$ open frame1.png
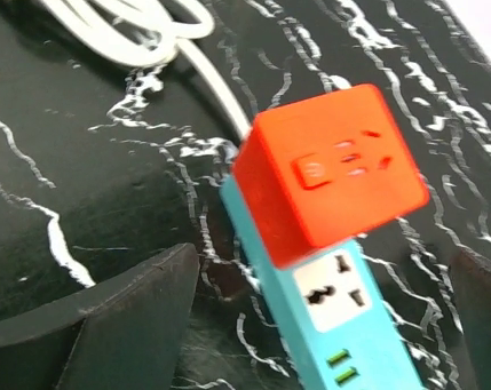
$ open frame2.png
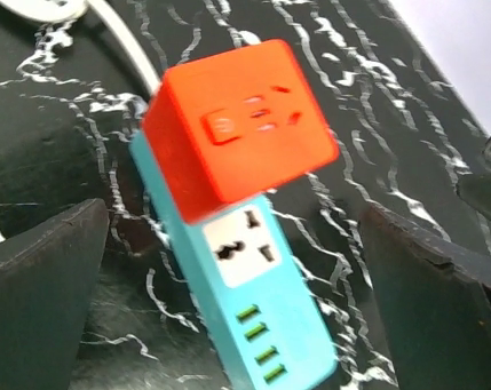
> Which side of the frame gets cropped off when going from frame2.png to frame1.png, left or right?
right
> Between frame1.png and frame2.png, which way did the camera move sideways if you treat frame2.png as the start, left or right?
left
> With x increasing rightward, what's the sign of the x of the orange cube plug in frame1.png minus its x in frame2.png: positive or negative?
positive
